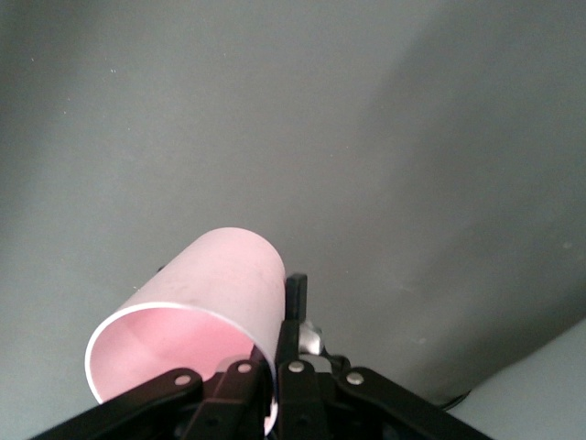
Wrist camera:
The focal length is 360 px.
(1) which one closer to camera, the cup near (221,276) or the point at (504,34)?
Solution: the cup near (221,276)
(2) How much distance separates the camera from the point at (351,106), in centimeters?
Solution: 51.2 cm
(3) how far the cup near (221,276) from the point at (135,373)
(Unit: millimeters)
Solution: 61 mm
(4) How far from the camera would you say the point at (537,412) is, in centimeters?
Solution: 66.9 cm
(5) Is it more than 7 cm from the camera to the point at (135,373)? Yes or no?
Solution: yes
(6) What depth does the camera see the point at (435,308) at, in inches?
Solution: 26.5 in
